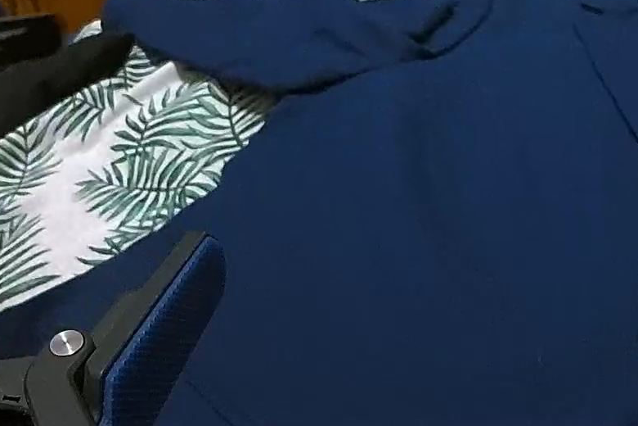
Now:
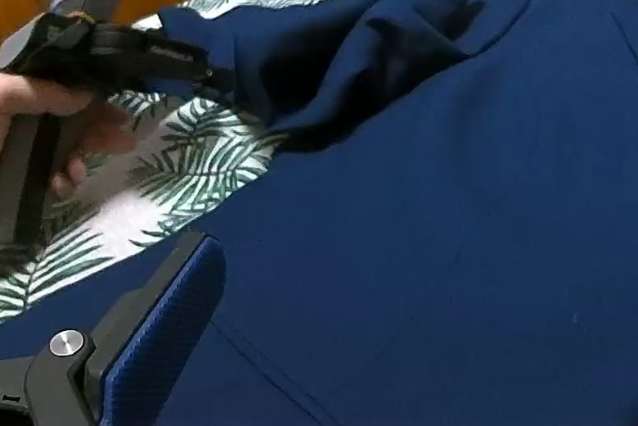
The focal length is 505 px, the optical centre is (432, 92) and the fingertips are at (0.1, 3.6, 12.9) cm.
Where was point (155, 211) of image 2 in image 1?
[102, 227]
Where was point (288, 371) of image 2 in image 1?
[244, 407]
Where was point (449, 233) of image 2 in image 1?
[411, 256]
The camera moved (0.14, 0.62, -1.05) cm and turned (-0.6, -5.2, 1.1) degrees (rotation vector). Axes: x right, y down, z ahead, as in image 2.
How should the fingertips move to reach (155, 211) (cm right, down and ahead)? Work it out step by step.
In image 1: (102, 227)
Lens distortion: too large to triangulate
Estimated depth ≈ 25.9 cm
Right of the camera ≈ -16.3 cm
Down from the camera ≈ 7.0 cm
Offset = (right, down, depth) - fingertips = (-16.3, 7.0, 25.9) - (0.1, 3.6, 12.9) = (-16.4, 3.4, 13.0) cm
Would closing now pinch that exact spot? no
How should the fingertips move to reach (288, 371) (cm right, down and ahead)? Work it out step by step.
In image 1: (244, 407)
Lens distortion: too large to triangulate
Estimated depth ≈ 15.2 cm
Right of the camera ≈ -5.0 cm
Down from the camera ≈ 9.7 cm
Offset = (right, down, depth) - fingertips = (-5.0, 9.7, 15.2) - (0.1, 3.6, 12.9) = (-5.1, 6.1, 2.3) cm
Would closing now pinch that exact spot? no
